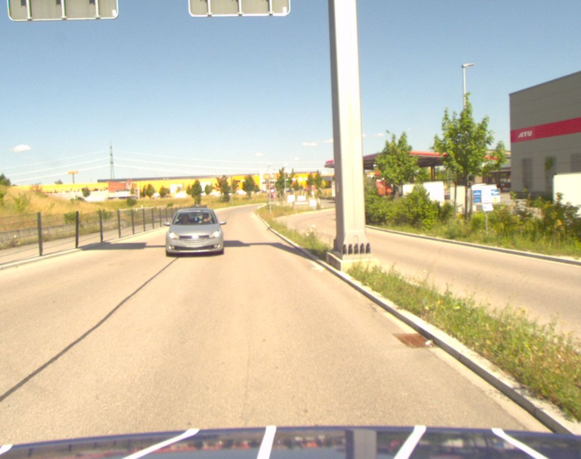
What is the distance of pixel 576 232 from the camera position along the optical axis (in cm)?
1234

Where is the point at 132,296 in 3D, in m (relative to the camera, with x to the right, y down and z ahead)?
(-2.92, 1.21, 8.10)

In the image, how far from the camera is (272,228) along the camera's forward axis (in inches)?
1068

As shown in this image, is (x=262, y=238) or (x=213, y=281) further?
(x=262, y=238)

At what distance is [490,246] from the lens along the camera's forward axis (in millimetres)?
13394

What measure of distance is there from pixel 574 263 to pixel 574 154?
25392 millimetres

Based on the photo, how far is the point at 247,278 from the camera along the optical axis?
981 cm

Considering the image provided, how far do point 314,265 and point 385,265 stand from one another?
5.98 feet

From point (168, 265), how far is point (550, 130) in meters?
31.8

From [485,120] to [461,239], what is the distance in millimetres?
5046

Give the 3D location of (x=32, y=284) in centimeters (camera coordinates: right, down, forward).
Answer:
(-559, 119, 937)

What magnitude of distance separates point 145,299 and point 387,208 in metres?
17.6

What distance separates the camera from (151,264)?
12.6 m

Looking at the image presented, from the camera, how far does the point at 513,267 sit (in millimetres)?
10470

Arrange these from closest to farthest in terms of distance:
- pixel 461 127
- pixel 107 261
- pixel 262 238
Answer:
pixel 107 261 → pixel 461 127 → pixel 262 238

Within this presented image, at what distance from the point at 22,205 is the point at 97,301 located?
28.2 metres

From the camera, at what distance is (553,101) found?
32485 mm

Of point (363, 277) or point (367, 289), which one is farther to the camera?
point (363, 277)

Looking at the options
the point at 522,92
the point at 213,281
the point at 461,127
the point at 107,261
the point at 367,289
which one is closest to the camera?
the point at 367,289

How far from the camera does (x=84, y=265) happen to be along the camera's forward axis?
12.5 m

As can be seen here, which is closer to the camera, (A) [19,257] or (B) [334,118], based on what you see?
(B) [334,118]

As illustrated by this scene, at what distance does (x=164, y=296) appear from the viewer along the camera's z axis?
809 centimetres

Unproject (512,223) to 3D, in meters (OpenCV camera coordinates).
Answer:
(7.00, -0.23, 14.28)
